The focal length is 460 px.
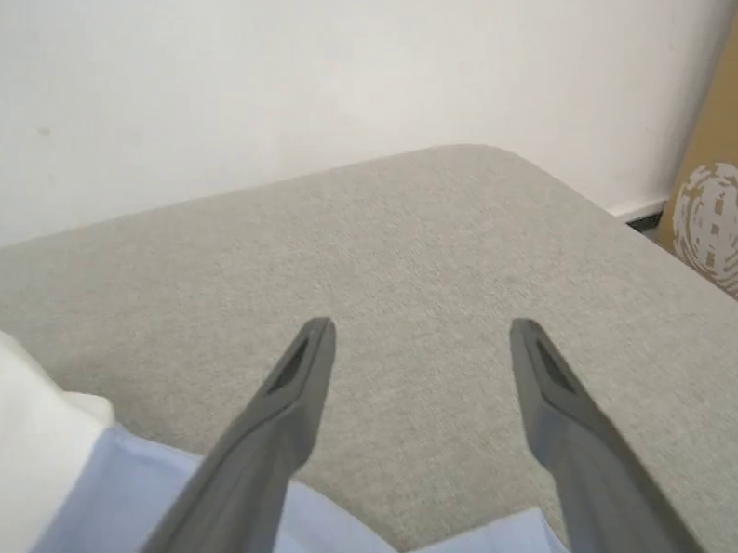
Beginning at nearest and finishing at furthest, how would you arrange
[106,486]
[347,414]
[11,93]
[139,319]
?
[106,486], [347,414], [139,319], [11,93]

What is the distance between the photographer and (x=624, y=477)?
64 mm

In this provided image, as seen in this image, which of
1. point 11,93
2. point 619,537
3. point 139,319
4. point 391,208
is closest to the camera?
point 619,537

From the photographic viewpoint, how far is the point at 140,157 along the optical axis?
527 millimetres

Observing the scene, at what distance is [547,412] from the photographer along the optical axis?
0.080m

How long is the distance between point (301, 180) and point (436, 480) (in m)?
0.317

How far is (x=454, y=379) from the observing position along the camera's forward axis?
0.764 feet

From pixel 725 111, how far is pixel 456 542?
74.4 cm

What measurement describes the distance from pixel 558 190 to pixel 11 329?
0.397 m

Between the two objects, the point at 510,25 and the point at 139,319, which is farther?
the point at 510,25

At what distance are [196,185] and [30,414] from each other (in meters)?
0.414

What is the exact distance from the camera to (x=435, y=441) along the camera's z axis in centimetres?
20.9

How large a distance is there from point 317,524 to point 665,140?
2.841 ft

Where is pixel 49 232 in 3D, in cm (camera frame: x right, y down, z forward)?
(-35.1, -4.8, 54.7)

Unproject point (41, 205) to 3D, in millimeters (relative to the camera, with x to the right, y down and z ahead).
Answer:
(-347, -75, 527)

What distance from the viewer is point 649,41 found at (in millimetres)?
625

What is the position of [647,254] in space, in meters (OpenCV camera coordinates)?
(0.190, -0.015, 0.294)

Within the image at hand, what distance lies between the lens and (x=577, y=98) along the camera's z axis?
0.650 meters

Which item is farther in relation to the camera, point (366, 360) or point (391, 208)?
point (391, 208)

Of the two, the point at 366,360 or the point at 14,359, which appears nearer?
the point at 14,359

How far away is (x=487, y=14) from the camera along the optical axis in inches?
21.09

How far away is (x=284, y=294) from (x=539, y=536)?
0.198m

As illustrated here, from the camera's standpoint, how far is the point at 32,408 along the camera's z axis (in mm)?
192
